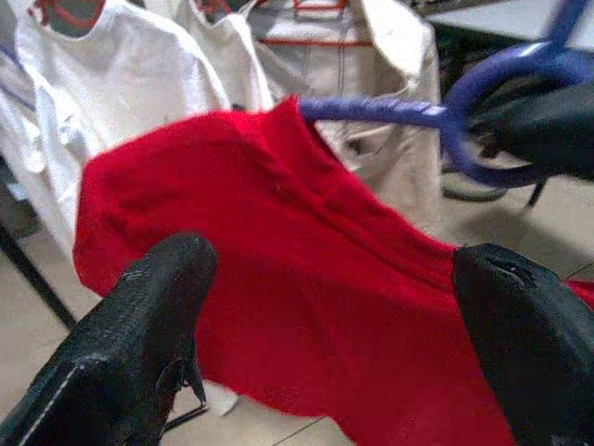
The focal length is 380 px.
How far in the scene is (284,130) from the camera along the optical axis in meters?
0.127

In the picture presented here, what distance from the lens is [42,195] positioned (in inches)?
18.37

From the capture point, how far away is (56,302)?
60.6cm

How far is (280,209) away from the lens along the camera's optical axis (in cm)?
14.1

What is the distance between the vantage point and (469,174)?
117 mm

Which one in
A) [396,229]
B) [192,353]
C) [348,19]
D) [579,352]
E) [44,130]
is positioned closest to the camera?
[579,352]

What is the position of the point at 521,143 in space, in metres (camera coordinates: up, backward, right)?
(0.024, -0.110, 0.063)

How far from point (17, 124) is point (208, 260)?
18.46 inches

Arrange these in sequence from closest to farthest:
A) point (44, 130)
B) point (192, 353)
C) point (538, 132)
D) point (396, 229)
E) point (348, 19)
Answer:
1. point (192, 353)
2. point (538, 132)
3. point (396, 229)
4. point (44, 130)
5. point (348, 19)

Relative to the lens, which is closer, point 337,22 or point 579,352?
point 579,352

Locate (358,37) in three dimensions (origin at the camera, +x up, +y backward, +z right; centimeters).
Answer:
(28.0, -56.6, 8.4)

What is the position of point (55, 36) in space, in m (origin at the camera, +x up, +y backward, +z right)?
(0.214, -0.426, -0.281)

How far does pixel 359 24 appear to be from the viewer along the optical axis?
555 millimetres

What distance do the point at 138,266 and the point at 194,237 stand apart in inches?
0.76

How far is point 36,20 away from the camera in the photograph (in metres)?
0.431

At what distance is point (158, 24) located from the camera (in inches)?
14.43

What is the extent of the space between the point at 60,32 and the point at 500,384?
1.782 ft

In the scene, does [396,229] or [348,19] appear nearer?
[396,229]

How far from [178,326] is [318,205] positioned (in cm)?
7.2

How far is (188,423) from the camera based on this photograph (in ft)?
2.865

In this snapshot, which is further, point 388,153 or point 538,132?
point 388,153

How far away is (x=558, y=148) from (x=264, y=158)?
8.8 cm

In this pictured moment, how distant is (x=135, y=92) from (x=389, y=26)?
0.343m
